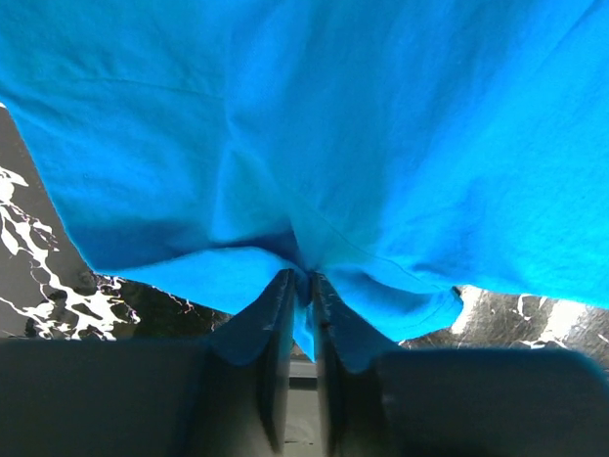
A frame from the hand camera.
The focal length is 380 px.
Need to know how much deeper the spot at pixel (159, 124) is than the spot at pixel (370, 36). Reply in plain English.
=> Roughly 2.5 cm.
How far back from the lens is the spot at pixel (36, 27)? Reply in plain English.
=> Around 11.2 cm.
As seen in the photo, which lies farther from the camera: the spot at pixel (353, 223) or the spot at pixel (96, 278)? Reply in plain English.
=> The farther one is the spot at pixel (96, 278).
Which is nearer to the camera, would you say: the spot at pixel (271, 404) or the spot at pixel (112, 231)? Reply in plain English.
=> The spot at pixel (271, 404) is the nearer one.
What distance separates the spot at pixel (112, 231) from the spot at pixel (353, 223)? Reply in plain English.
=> 9.4 cm
